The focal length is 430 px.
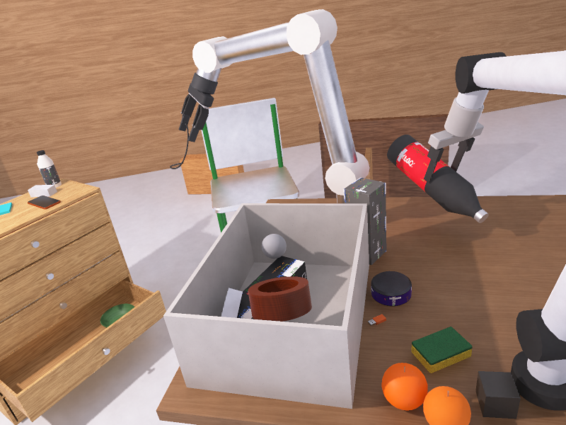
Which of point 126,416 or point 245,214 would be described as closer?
point 245,214

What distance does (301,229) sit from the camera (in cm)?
102.4

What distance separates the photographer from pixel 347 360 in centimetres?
65.0

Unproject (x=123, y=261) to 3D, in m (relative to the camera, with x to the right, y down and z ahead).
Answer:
(-0.718, 0.221, 1.925)

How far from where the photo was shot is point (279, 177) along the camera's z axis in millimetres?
2321

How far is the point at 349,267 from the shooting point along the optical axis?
1037 millimetres

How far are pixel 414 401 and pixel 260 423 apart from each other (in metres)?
0.249

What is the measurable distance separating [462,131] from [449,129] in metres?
0.029

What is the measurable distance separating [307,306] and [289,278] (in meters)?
0.085

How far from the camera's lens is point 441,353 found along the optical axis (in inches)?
29.31

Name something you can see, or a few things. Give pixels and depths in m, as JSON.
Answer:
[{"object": "block", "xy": [231, 303], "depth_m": 0.828}, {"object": "plug", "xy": [377, 320], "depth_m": 0.860}, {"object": "sponge", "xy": [441, 349], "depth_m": 0.751}, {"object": "can", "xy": [391, 288], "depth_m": 0.899}]

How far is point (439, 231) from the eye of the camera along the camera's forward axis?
1.132 meters

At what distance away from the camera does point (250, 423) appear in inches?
27.78

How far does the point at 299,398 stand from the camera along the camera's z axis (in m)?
0.718

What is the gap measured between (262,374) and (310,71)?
0.687 metres

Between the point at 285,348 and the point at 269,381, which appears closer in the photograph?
the point at 285,348

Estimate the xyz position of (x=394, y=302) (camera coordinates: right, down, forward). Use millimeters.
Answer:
(232, 188, 892)

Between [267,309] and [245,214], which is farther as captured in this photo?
[245,214]
